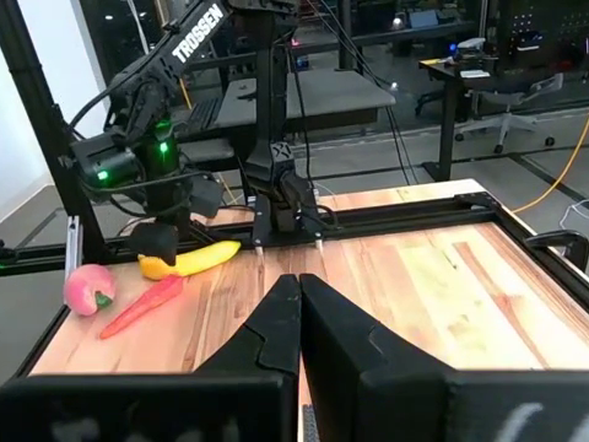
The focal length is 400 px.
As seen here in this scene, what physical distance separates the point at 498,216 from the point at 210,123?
31.84 inches

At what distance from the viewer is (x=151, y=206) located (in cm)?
53.6

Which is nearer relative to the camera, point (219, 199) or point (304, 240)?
point (219, 199)

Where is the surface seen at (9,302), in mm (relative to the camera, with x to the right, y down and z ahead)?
(-1588, 455, 2078)

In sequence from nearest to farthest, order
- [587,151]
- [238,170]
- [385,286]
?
[385,286] < [238,170] < [587,151]

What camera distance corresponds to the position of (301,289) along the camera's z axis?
9.3cm

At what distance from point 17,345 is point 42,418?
223.9 cm

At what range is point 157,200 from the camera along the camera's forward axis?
1.749 feet

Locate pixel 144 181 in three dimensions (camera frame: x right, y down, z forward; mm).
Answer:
(-196, -52, 502)

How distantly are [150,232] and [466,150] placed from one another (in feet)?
10.572

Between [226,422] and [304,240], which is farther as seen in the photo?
[304,240]

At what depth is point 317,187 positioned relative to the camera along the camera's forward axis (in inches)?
118.42

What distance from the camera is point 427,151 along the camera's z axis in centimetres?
337.0

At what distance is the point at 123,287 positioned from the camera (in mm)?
650

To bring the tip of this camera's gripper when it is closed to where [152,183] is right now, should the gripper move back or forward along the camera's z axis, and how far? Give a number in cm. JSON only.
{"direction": "forward", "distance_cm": 39.5}

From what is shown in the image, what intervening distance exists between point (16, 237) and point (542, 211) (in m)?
3.501

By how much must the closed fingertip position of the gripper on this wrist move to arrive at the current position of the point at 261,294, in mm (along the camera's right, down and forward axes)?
(-53, 93, 496)

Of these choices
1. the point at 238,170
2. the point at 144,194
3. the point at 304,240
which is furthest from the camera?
the point at 238,170

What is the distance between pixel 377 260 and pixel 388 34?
126.23 inches

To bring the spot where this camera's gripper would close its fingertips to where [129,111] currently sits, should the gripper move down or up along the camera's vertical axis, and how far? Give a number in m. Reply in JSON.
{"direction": "up", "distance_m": 0.152}

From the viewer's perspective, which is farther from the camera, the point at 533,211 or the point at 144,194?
the point at 533,211

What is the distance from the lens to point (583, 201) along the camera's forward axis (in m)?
2.433

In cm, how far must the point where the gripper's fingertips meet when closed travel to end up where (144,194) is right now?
46.4

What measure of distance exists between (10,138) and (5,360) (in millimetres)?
1910

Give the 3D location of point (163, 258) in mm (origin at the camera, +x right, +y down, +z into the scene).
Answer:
(-190, 54, 563)

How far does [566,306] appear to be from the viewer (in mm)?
523

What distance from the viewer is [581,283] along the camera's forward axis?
54.3 centimetres
